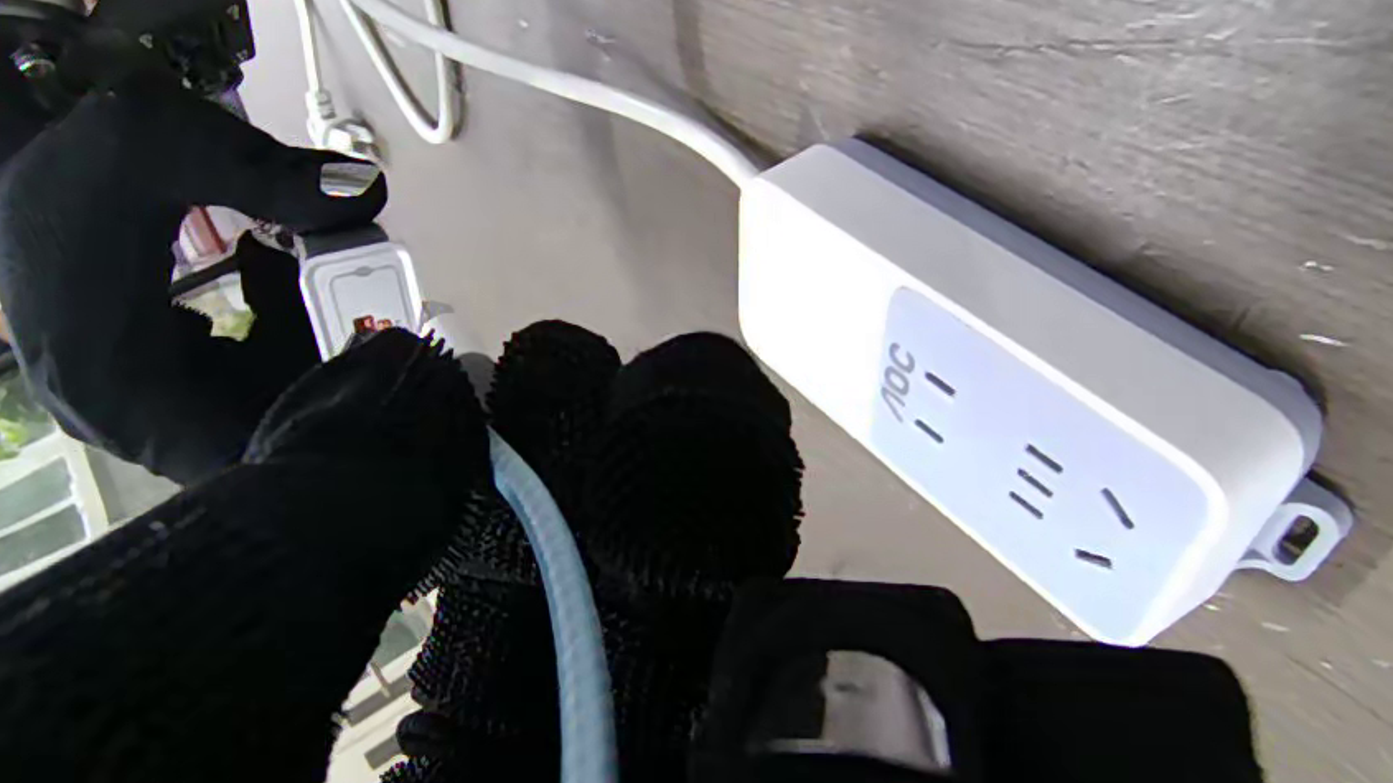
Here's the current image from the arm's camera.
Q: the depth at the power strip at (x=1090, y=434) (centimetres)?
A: 14.0
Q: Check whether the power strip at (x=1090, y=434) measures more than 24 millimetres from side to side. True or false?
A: true
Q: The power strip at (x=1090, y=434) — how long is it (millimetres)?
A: 114
